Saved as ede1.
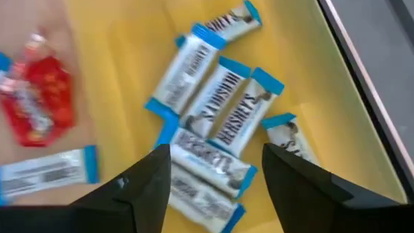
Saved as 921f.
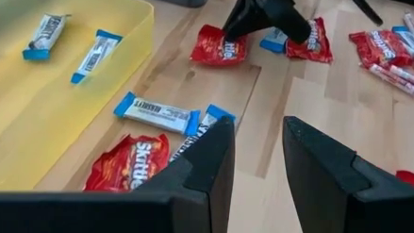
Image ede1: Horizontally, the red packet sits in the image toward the left.
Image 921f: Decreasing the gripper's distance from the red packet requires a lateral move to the right.
